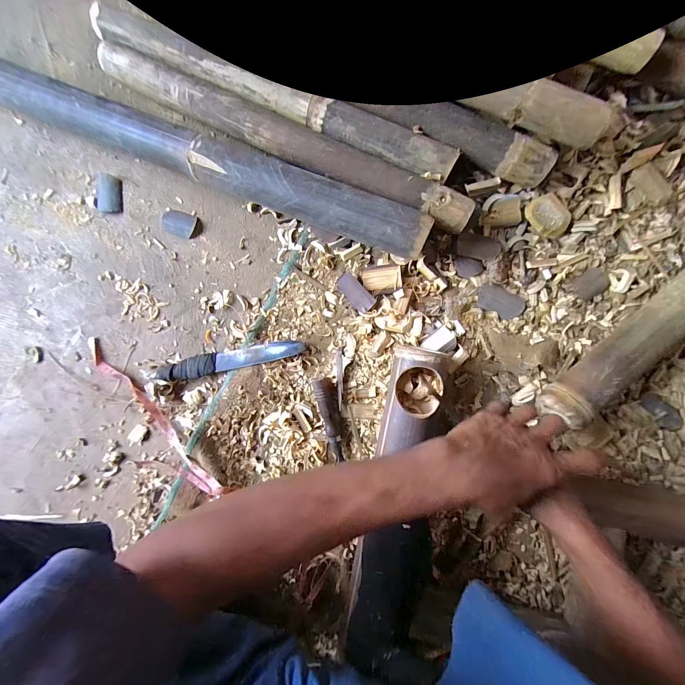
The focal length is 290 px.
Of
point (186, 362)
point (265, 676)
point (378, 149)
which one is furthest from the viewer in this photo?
point (186, 362)

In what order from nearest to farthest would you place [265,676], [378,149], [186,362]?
1. [265,676]
2. [378,149]
3. [186,362]

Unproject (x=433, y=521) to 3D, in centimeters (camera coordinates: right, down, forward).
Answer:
(15.1, 29.4, 48.4)

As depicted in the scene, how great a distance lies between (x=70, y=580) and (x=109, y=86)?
0.748m

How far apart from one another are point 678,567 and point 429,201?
0.679 m

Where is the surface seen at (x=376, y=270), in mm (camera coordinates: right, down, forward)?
(56, -119, 489)

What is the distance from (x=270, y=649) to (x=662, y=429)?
0.618 m

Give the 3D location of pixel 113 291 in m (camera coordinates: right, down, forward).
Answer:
(-0.408, -0.090, 0.524)

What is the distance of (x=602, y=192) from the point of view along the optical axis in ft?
1.501

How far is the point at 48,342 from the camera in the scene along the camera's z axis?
52.8 cm

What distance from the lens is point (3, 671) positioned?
0.119 m

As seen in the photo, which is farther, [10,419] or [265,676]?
[10,419]

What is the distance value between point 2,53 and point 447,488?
1005 millimetres

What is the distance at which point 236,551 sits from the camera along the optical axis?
198 mm

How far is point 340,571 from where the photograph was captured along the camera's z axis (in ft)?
1.614

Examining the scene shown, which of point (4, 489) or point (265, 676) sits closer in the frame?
point (265, 676)

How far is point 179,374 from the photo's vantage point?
1.632 feet

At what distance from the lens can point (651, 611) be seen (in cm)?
24.3

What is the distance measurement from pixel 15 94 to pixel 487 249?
805 mm

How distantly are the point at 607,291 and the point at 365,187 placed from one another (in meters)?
0.410

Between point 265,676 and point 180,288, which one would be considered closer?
point 265,676

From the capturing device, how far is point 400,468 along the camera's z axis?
250 mm

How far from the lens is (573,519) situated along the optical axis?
0.281 metres
